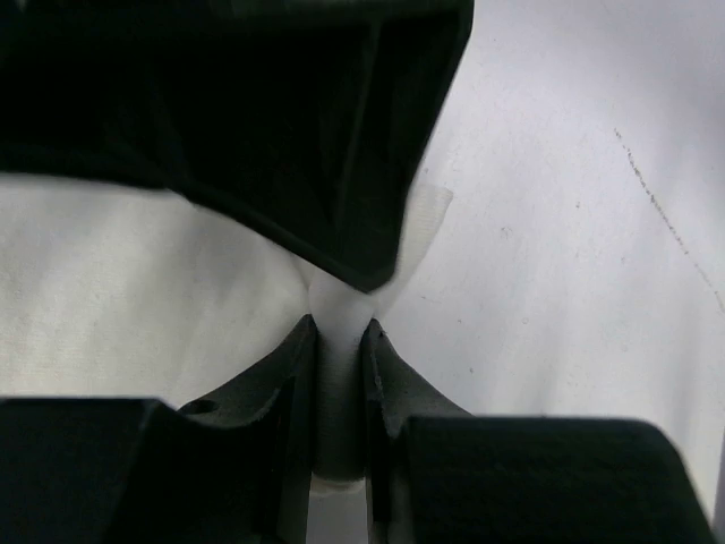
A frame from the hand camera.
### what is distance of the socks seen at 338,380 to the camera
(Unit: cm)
The camera is separated from the socks seen at 338,380 by 12.3cm.

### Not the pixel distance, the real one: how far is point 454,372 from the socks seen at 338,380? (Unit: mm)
The vector from point 454,372 to the socks seen at 338,380 has a length of 58mm.

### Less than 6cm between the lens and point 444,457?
yes

